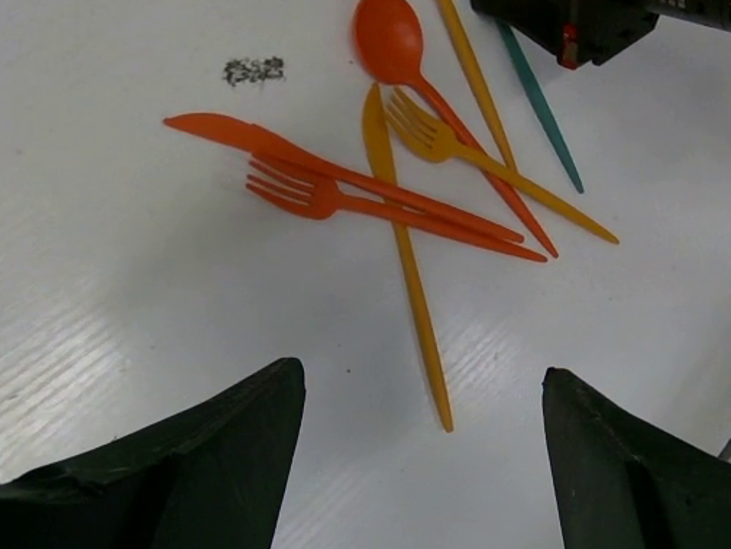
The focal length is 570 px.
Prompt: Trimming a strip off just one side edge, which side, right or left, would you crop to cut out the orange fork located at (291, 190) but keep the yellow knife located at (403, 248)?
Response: Left

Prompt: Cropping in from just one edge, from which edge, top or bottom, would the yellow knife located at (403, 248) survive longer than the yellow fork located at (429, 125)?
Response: Top

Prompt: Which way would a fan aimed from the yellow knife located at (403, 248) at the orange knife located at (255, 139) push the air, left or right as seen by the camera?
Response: Left

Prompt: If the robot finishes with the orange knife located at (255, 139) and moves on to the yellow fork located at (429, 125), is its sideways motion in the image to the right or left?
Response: Right

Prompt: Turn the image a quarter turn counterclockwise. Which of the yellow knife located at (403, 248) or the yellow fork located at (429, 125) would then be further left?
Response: The yellow fork

